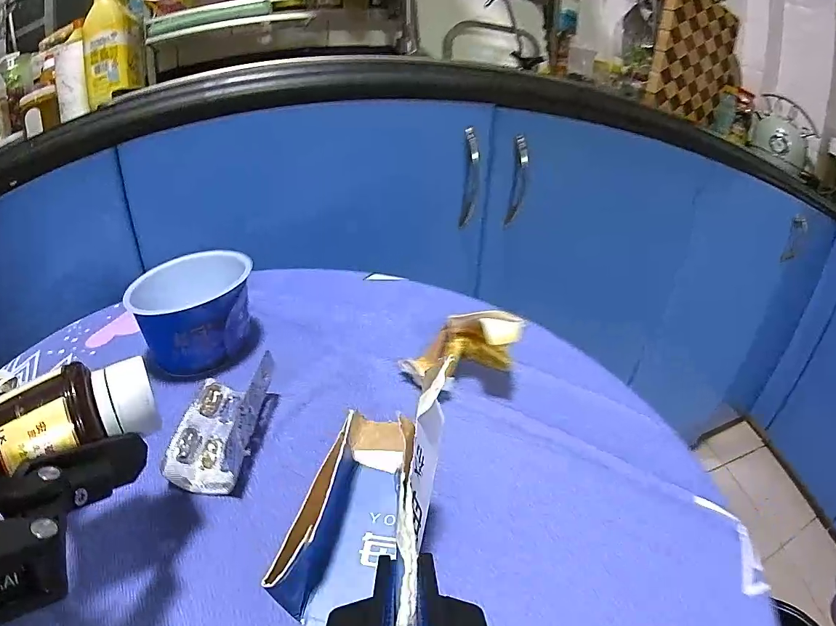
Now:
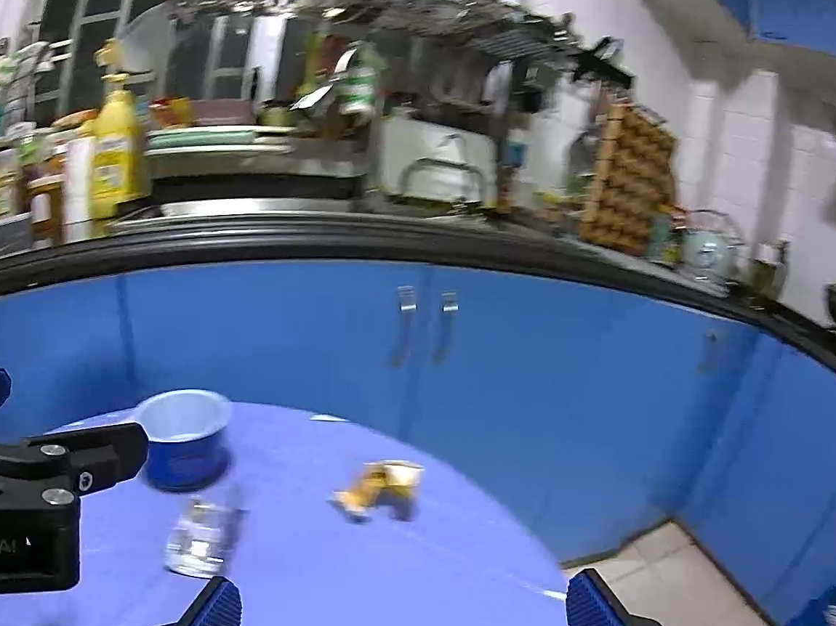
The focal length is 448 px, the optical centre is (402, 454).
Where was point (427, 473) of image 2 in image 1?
[528, 332]
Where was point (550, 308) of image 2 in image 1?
[633, 166]
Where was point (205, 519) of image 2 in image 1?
[221, 411]
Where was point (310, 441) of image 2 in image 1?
[364, 304]
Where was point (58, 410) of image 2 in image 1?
[62, 319]
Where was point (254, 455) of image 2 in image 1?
[290, 325]
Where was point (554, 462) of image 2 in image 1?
[636, 344]
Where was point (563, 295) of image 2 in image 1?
[646, 153]
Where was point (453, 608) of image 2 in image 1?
[582, 522]
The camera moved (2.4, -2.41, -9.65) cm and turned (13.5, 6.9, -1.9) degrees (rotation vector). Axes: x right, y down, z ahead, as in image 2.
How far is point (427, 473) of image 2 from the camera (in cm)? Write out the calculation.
Match in image 1: (528, 332)
Lens distortion: small
With the camera's turn undone = (528, 332) rotated by (-13.5, -6.9, 1.9) degrees = (470, 445)
Parallax in x = 470 − 427 = 43 px
Pixels from centre = 470 − 402 = 68 px
Depth = (focal length × move right − pixels from centre × move ahead) / parallax = (448 × 2.4 − 68 × (-9.65)) / 43 = (1075.2 − (-656.2)) / 43 = 1731.4 / 43 = 40.3 cm
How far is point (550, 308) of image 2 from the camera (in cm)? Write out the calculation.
Match in image 1: (633, 166)
Lens distortion: too large to triangulate
Estimated depth ≈ 64.3 cm
